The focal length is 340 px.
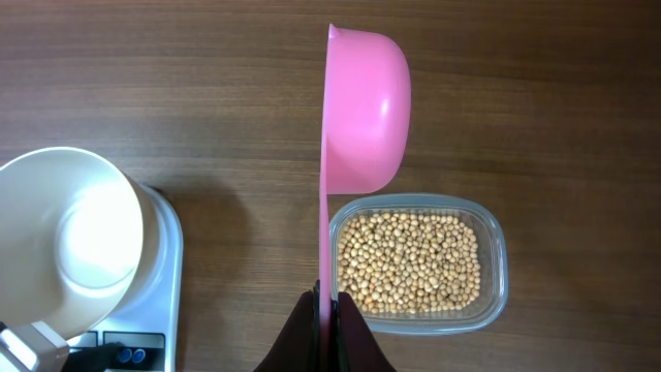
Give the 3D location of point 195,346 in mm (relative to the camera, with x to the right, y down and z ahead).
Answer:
(-142, 174, 359)

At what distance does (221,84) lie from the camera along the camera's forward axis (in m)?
0.418

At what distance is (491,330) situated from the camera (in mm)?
351

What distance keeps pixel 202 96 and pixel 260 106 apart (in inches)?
2.95

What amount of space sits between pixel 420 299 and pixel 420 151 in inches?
6.60

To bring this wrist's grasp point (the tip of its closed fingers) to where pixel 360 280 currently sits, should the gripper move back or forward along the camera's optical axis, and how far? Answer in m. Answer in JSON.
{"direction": "forward", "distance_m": 0.213}

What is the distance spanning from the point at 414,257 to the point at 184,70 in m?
0.357

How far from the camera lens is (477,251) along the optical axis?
1.074 ft

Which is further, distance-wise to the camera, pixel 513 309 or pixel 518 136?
pixel 518 136

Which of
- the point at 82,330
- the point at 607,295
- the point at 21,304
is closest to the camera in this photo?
the point at 82,330

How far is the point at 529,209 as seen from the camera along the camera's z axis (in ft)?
1.226

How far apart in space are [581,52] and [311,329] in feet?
1.653

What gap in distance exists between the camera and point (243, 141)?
1.318 ft

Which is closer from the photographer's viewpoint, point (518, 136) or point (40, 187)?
point (40, 187)

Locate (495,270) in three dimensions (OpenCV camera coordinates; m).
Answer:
(0.150, 0.076, 0.298)

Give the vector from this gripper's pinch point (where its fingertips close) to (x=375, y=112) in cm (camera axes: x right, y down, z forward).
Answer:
(1.6, -5.9, 1.7)

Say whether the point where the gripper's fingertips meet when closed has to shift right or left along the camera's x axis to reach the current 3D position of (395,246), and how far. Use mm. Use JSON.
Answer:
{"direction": "right", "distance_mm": 65}

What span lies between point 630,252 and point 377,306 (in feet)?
0.960

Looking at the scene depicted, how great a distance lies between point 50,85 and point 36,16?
0.352 ft

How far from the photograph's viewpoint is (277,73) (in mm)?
418

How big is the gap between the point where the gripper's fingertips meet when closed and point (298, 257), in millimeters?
284

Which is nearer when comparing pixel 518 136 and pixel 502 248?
pixel 502 248

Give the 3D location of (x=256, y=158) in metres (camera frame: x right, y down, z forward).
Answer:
(-0.083, -0.032, 0.397)

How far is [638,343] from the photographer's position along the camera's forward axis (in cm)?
34.4

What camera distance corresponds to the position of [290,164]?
39.4cm

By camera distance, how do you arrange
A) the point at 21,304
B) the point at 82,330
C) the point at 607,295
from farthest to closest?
the point at 607,295, the point at 21,304, the point at 82,330

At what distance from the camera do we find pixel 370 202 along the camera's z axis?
30.9cm
